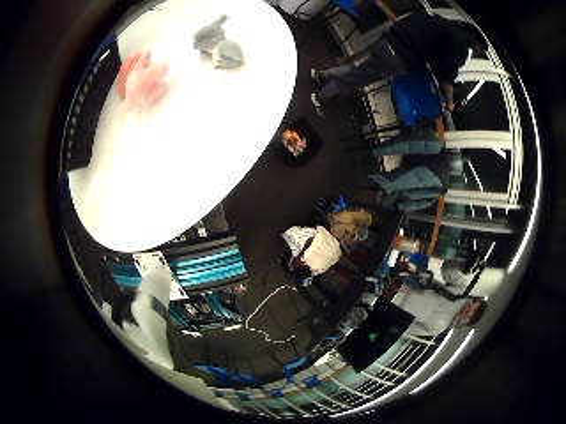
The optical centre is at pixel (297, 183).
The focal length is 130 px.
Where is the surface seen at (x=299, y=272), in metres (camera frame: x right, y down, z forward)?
(-0.003, 0.813, 0.999)

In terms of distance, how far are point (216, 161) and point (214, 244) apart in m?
0.24

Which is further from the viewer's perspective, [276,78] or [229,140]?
[276,78]

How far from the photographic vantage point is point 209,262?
291mm

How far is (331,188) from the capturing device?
1465mm

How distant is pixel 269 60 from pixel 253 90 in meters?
0.12

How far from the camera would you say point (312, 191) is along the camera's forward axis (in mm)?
1320

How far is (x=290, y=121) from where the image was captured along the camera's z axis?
3.903ft

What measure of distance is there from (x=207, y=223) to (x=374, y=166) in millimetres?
2241

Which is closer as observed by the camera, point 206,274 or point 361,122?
point 206,274

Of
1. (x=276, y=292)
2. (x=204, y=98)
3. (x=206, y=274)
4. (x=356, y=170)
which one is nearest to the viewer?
(x=204, y=98)

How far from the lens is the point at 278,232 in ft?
3.74

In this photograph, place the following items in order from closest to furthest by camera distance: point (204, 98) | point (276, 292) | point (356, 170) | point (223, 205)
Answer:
point (204, 98) < point (223, 205) < point (276, 292) < point (356, 170)

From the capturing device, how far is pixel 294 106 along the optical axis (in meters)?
1.21

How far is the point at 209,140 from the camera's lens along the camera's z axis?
0.24 meters

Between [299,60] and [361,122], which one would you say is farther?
[361,122]

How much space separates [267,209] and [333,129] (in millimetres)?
1149

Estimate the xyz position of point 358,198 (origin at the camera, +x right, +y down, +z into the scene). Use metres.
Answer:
(0.817, 0.266, 1.757)

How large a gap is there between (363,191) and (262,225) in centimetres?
148.3

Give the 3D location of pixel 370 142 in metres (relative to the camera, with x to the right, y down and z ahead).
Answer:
(1.055, -0.565, 1.792)

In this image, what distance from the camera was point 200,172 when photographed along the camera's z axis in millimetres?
237

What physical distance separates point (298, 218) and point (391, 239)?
0.83 metres

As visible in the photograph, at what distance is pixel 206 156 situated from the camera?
0.790ft
